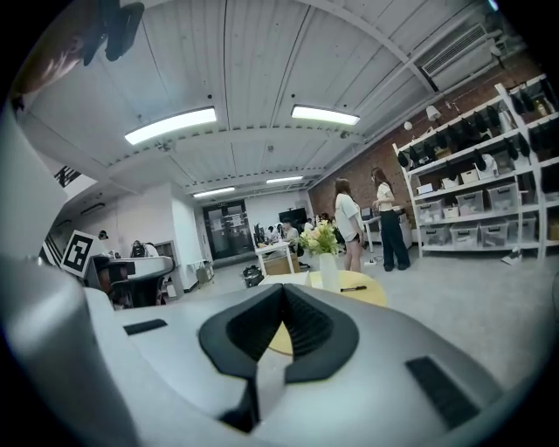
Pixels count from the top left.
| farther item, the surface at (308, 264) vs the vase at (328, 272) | the surface at (308, 264) |
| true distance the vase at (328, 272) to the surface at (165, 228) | 3.65 metres |
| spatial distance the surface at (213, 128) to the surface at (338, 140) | 2.90 metres |
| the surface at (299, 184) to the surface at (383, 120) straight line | 3.55 metres |
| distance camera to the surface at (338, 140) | 2.98 metres |
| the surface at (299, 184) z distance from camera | 5.17 metres |
